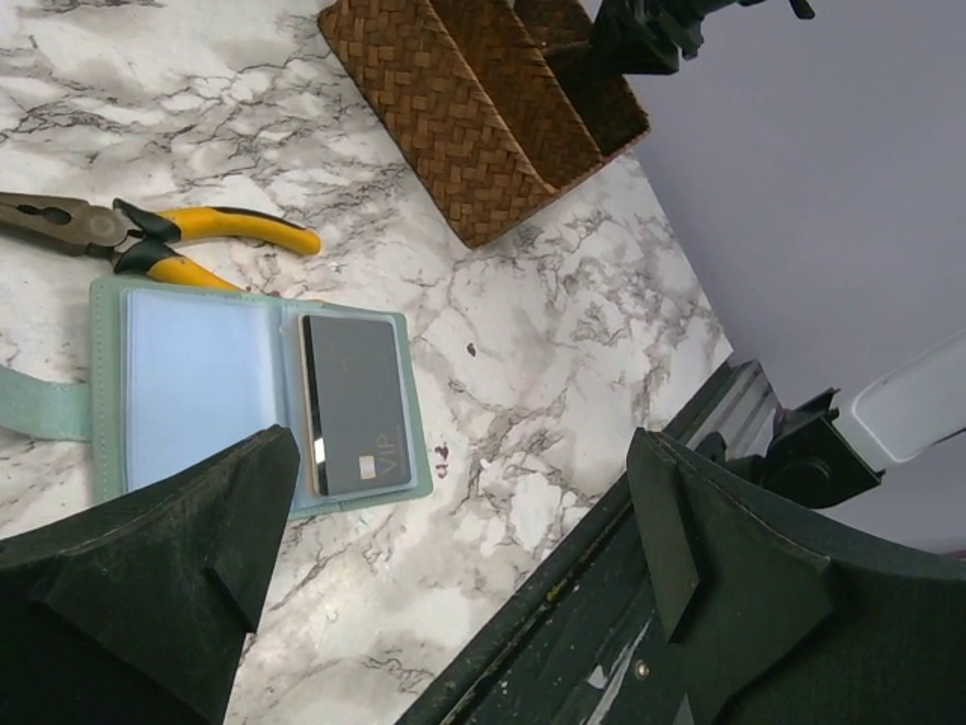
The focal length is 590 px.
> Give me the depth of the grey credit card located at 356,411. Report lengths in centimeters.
29.1
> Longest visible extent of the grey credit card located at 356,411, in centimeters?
8.6
